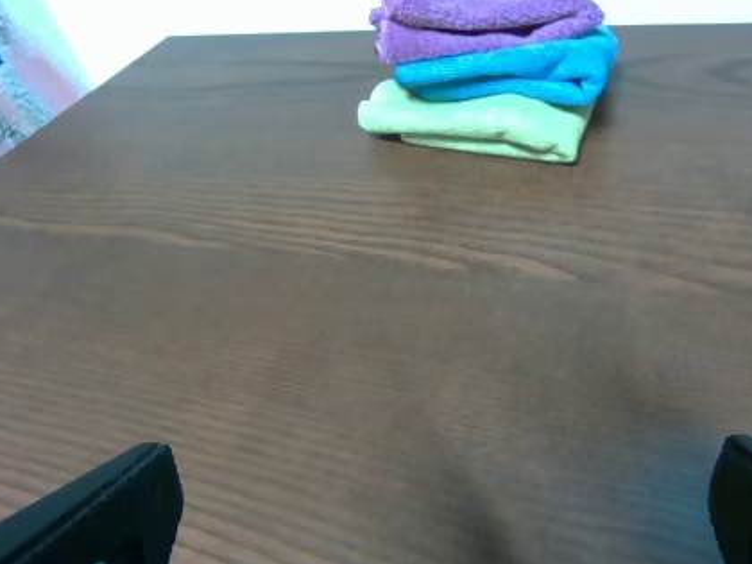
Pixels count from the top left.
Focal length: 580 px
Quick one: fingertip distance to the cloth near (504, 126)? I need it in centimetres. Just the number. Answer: 31.8
